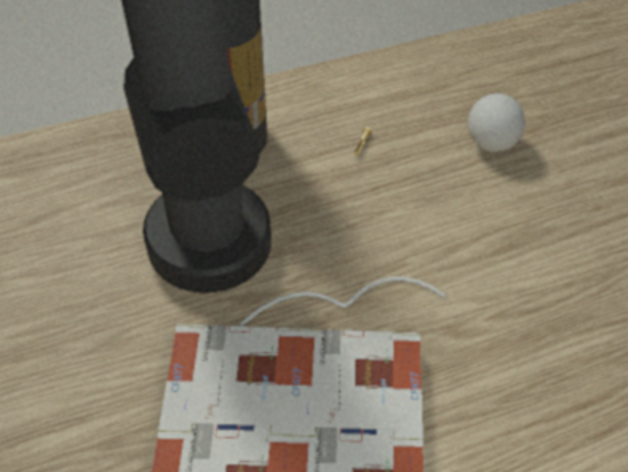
Depth to the book near (291, 415), please. I need it in mm. No need to be exact. Digits only.
708
Identify the one closer to the camera: the ball near (496, 122) or the surface at (122, 53).
ball near (496, 122)
How far is the surface at (254, 159) from where the picture was taken (mm)? No need to be exact. Digits only.
700
At what distance from the camera does the surface at (365, 357) appear (mm)? No need to be exact. Digits only.
742
how far away is the surface at (214, 236) from the camera in this shot
I need it in mm. No need to be exact. Digits only.
782
Can you tell me which is farther away, the surface at (264, 135) or the surface at (365, 391)?
surface at (264, 135)
